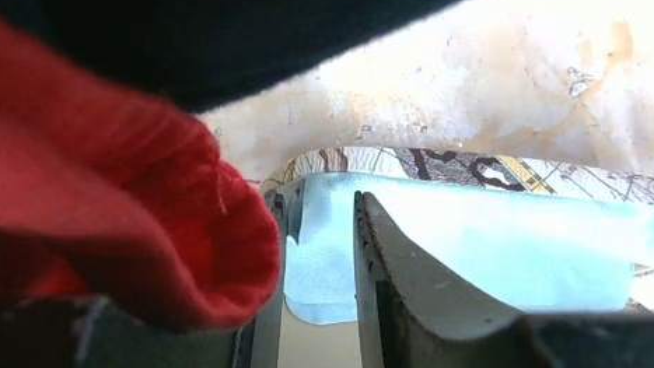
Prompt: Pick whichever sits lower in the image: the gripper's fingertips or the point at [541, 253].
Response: The point at [541, 253].

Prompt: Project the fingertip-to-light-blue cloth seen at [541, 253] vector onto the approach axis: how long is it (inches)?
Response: 0.5 inches.

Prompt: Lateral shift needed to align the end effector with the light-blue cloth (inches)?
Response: 3.1 inches right.

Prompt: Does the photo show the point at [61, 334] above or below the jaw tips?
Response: Below.

